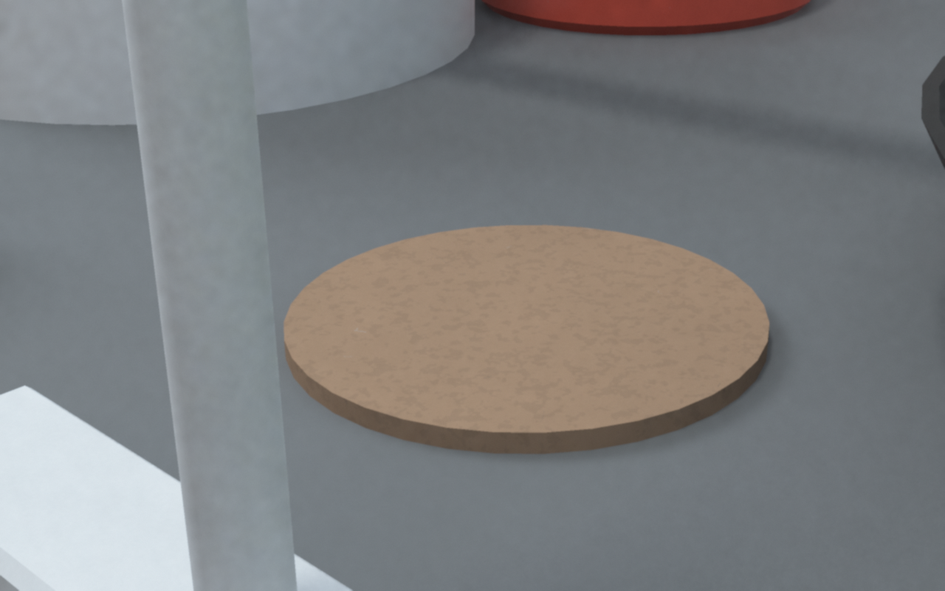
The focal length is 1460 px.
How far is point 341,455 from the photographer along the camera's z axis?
240 mm

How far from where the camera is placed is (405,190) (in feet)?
1.162

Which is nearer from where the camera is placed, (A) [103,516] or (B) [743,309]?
(A) [103,516]

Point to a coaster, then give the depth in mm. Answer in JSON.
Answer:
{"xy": [526, 339], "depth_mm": 268}

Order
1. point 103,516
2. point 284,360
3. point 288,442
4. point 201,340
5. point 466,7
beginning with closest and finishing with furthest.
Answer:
point 201,340, point 103,516, point 288,442, point 284,360, point 466,7

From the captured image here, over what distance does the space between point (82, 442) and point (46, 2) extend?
0.682 feet

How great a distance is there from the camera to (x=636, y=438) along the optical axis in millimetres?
241

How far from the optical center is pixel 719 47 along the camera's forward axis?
469 mm

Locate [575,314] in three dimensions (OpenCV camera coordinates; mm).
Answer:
(20, 4, 278)

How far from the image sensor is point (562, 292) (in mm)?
287

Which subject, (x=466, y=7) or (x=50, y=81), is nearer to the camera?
(x=50, y=81)

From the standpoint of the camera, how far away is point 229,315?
0.156 m

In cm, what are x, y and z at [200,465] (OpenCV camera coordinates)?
(-3.1, 1.9, 16.4)

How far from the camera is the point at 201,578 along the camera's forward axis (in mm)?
171

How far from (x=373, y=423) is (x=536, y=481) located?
3.2 cm

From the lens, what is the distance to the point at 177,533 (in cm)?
19.8

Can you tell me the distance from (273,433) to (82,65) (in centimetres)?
26.2

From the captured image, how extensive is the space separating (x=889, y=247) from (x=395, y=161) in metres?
0.127
